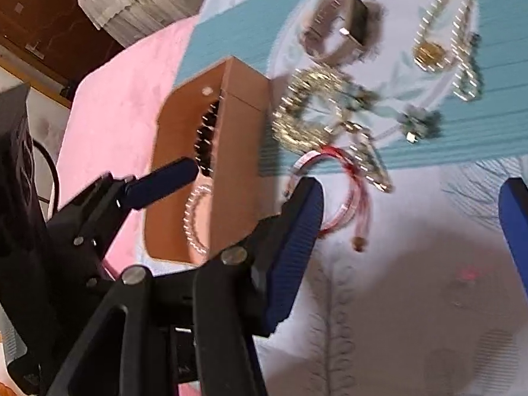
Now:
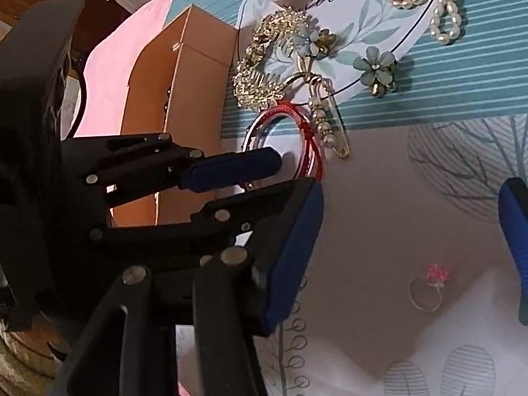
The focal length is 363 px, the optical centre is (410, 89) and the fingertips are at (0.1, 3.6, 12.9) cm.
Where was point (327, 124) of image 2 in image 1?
[369, 165]
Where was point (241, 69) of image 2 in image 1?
[280, 116]
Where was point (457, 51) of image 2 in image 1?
[476, 107]
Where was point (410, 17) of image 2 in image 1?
[436, 80]
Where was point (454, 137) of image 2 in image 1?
[476, 173]
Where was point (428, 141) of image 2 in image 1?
[455, 177]
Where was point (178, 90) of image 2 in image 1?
[223, 134]
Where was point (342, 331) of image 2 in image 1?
[387, 333]
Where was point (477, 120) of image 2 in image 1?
[492, 160]
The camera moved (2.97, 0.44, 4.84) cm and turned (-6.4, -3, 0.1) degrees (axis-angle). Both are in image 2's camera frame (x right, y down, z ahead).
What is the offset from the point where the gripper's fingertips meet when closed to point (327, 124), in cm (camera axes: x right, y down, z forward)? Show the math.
Same point in image 1: (369, 165)
Lens distortion: small
Corrected for the turn = (369, 165) rotated by (6.4, 3, -0.1) degrees = (389, 123)
Parallax in x = 389 − 327 = 62 px
Pixels from centre = 389 − 410 = -21 px
Depth = (focal length × move right − pixels from centre × move ahead) ÷ parallax = (363 × 2.97 − (-21) × 4.84) ÷ 62 = (1078.11 − (-101.64)) ÷ 62 = 1179.75 ÷ 62 = 19.0 cm
Right of the camera = (x − centre x) × depth ÷ focal length = (327 − 410) × 19.0 ÷ 363 = -4.3 cm
Down from the camera = (y − centre y) × depth ÷ focal length = (124 − 89) × 19.0 ÷ 363 = 1.8 cm
Offset = (right, down, depth) − fingertips = (-4.3, 1.8, 19.0) − (0.1, 3.6, 12.9) = (-4.4, -1.8, 6.1) cm
Would the fingertips close on that exact spot? no
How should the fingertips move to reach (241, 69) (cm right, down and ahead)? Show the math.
Same point in image 1: (280, 116)
Lens distortion: too large to triangulate
Estimated depth ≈ 24.4 cm
Right of the camera ≈ -12.3 cm
Down from the camera ≈ -1.5 cm
Offset = (right, down, depth) − fingertips = (-12.3, -1.5, 24.4) − (0.1, 3.6, 12.9) = (-12.4, -5.1, 11.5) cm
Would the fingertips close on that exact spot? no
